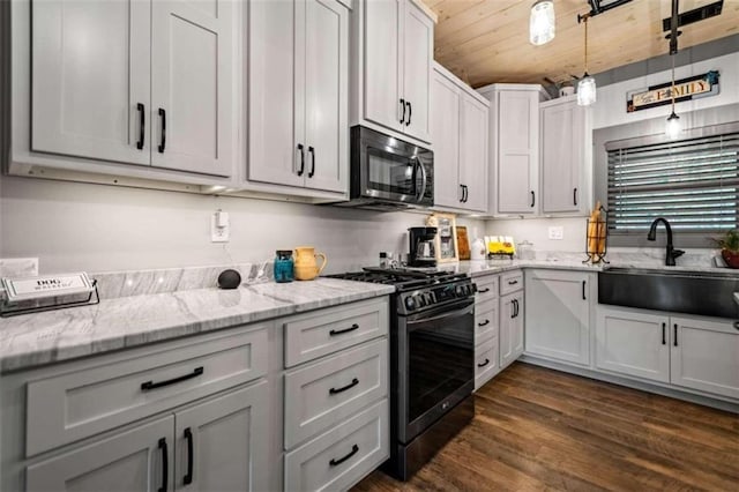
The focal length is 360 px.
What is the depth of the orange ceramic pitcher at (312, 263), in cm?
192.7
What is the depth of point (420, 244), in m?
2.768
